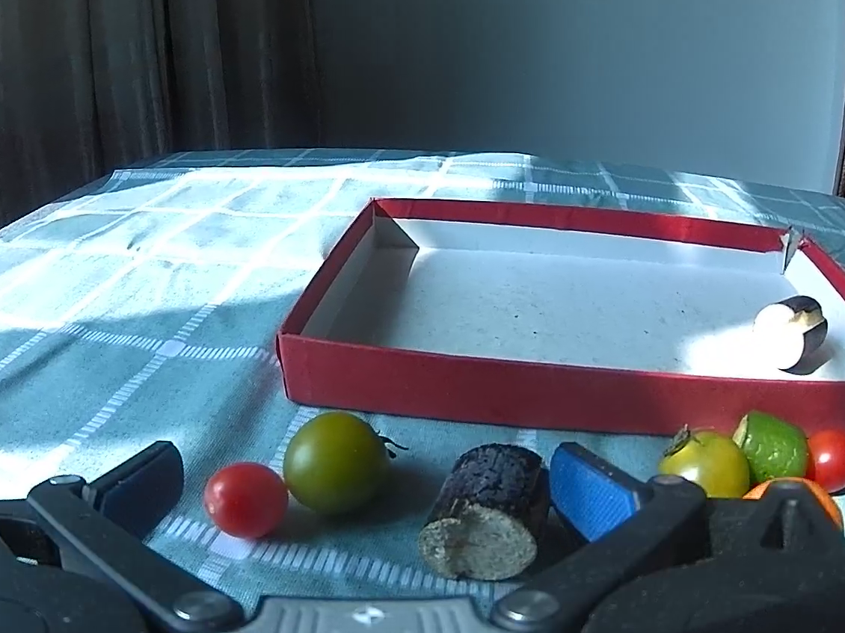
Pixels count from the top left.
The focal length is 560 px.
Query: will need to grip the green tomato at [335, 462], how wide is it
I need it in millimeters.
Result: 33 millimeters
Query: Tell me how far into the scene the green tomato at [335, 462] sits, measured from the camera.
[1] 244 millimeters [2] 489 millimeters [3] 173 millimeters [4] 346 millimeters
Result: 3
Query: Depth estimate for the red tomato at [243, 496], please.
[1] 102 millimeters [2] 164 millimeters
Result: 2
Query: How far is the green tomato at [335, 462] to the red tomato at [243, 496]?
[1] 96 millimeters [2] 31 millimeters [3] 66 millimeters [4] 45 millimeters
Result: 2
